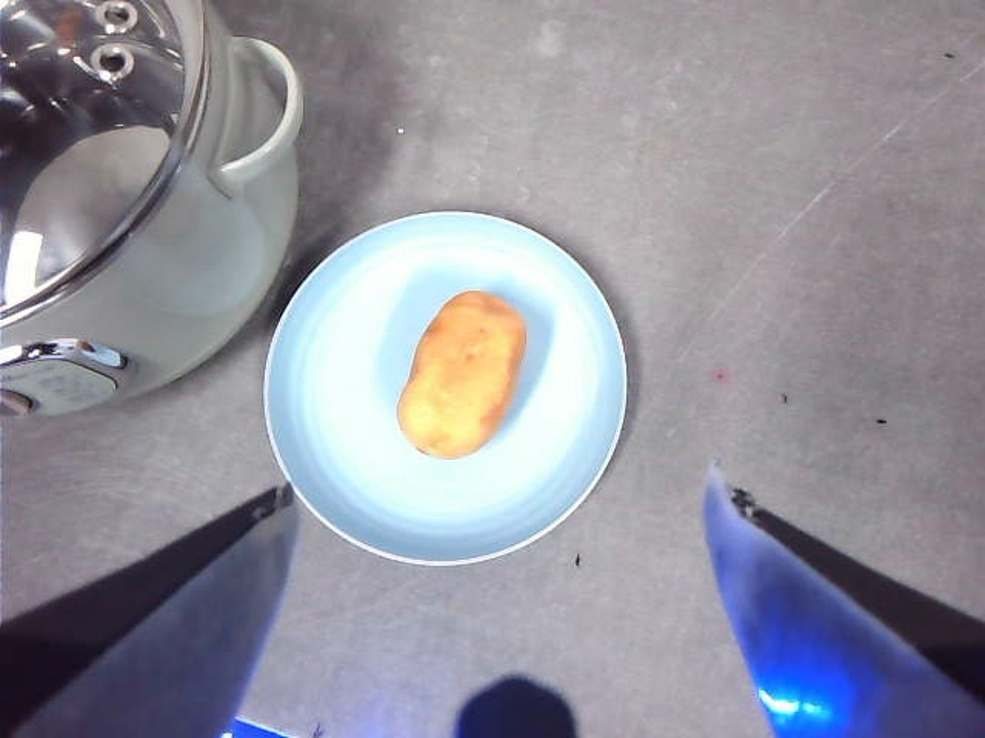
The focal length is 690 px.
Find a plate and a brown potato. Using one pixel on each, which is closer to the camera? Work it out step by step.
Plate: at (408, 506), depth ≈ 38.8 cm
Brown potato: at (459, 388), depth ≈ 35.1 cm
Depths: 35.1 < 38.8
Closer to the camera: brown potato
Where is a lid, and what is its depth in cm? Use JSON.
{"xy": [100, 77], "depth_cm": 40.9}
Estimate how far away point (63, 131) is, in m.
0.43
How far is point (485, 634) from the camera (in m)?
0.38
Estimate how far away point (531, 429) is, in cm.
39.6
